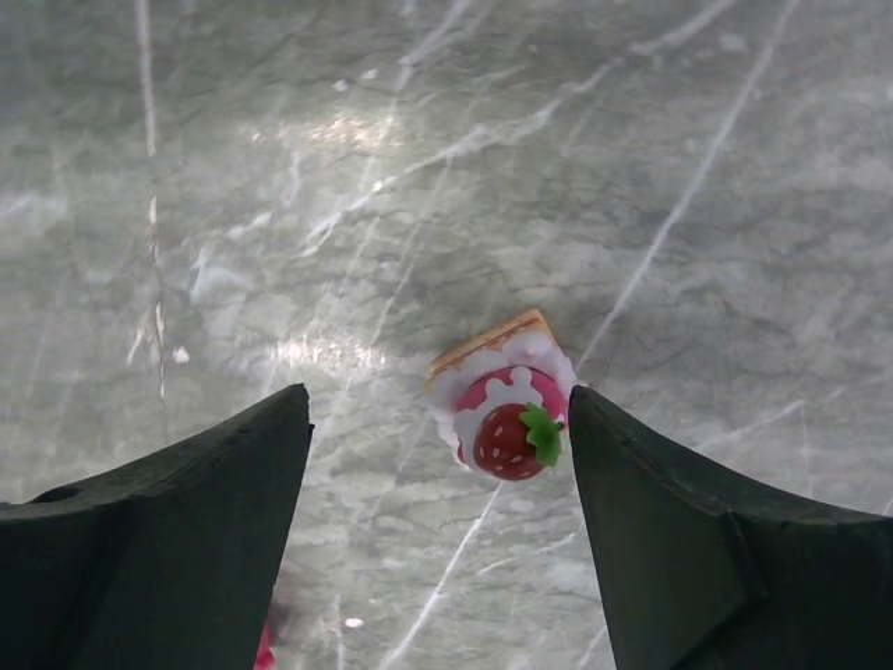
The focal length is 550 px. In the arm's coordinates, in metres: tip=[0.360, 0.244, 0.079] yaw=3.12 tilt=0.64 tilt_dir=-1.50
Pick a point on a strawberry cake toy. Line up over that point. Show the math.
Strawberry cake toy: at (497, 391)
Going straight down, the gripper lands at: (452, 350)
Error right in the image ≈ 0.016 m
Error up in the image ≈ -0.001 m
Image right, in the arm's axes = (cos(yaw), sin(yaw)) = (cos(3.12), sin(3.12)) = (-1.000, 0.022)
Image up, in the arm's axes = (-sin(yaw), cos(yaw)) = (-0.022, -1.000)
Move = error right × image right + error up × image up = 0.016 × (-1.000, 0.022) + (-0.001) × (-0.022, -1.000) = (-0.016, 0.001) m
Goal = tip + move = (0.360, 0.244) + (-0.016, 0.001) = (0.344, 0.245) m
Distance to move = √((-0.016)² + 0.001²) = 0.016 m
Already lined up (within 0.02 m)? 0.016 < 0.02, so yes
